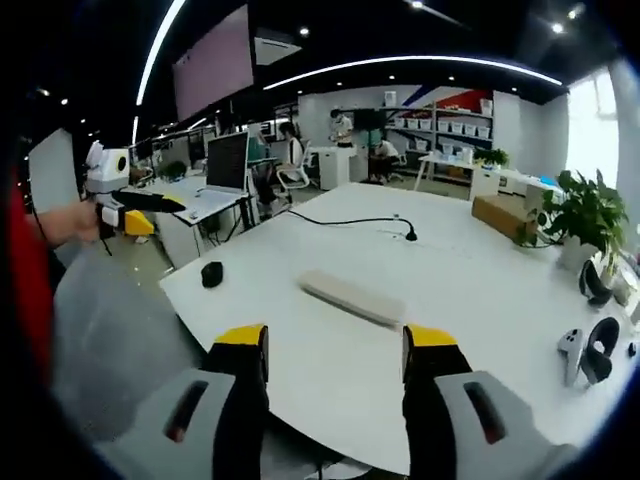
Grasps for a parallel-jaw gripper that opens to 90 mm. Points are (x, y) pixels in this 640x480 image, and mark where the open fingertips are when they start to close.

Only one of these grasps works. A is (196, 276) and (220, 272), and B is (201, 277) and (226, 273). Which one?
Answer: B

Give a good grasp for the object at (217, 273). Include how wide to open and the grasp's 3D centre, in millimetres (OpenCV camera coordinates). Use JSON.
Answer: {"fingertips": [[200, 280], [227, 273]], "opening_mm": 82, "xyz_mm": [-314, 118, 490]}

